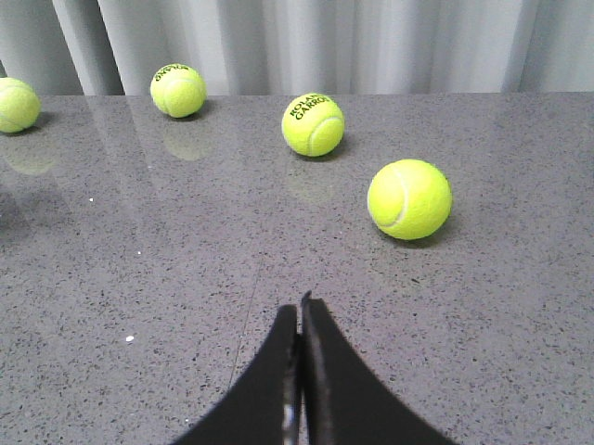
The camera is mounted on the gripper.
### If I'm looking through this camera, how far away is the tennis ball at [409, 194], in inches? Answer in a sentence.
The distance between the lens and the tennis ball at [409, 194] is 13.8 inches.

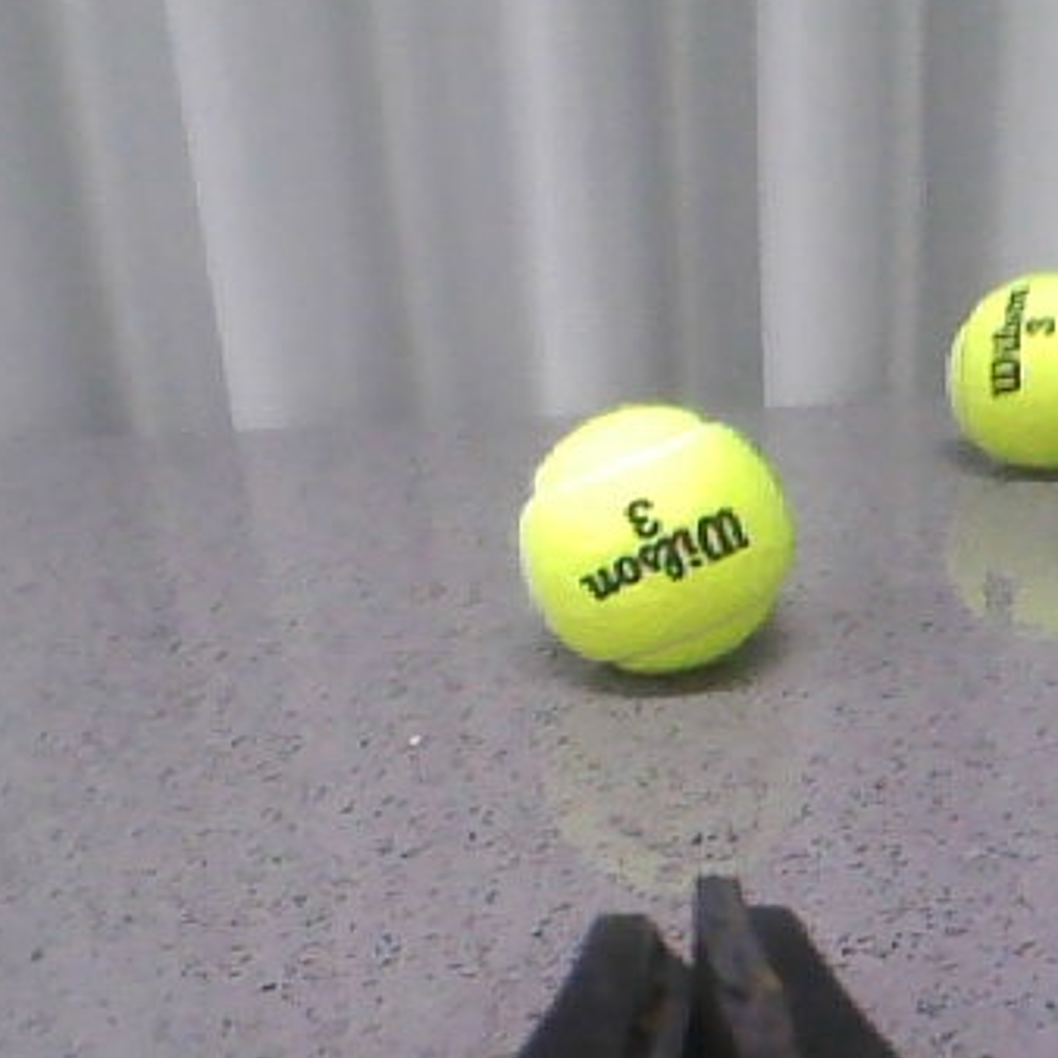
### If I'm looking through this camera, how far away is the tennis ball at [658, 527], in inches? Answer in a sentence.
The distance between the lens and the tennis ball at [658, 527] is 14.2 inches.

